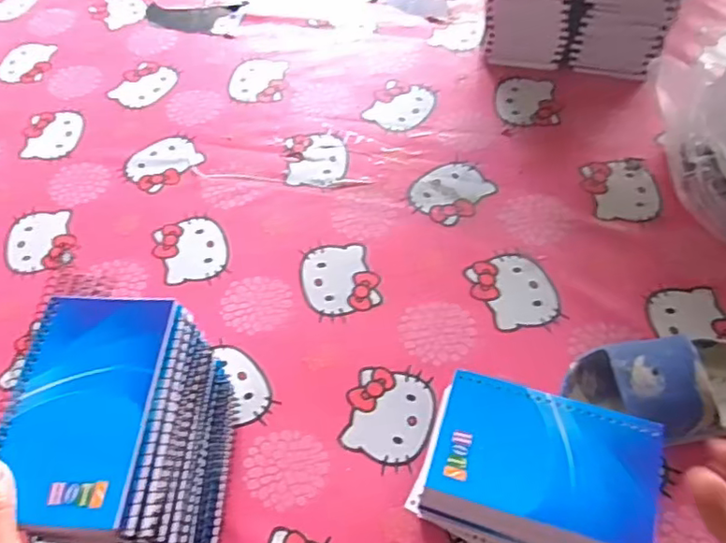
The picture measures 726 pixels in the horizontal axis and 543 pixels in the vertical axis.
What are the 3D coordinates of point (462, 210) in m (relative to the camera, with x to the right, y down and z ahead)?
(0.101, -0.062, 0.609)

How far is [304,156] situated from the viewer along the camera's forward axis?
0.66m

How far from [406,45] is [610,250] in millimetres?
370

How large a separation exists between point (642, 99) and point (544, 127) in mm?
114

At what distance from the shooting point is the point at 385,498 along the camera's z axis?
1.511ft

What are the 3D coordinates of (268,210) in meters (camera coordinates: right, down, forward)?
(-0.099, -0.064, 0.624)

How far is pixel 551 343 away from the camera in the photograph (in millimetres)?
527

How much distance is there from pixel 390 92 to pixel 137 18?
384 millimetres

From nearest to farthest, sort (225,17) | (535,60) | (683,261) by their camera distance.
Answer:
(683,261) → (535,60) → (225,17)

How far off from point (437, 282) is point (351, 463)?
18.7 cm

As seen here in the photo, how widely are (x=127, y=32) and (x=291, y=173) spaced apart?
1.164ft

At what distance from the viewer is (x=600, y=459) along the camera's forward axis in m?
0.36

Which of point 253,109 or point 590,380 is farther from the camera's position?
point 253,109

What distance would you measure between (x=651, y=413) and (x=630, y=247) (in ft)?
0.62

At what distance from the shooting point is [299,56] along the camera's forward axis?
758mm

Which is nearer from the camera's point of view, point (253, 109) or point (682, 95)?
point (682, 95)

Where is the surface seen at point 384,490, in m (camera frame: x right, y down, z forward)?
(0.017, 0.172, 0.464)

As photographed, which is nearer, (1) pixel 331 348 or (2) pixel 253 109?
(1) pixel 331 348

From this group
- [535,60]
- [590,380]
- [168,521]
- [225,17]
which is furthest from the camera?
[225,17]

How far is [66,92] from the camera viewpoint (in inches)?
29.32

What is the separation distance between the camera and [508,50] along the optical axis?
2.308 ft

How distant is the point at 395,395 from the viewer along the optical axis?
19.90 inches

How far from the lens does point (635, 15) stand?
63.9cm
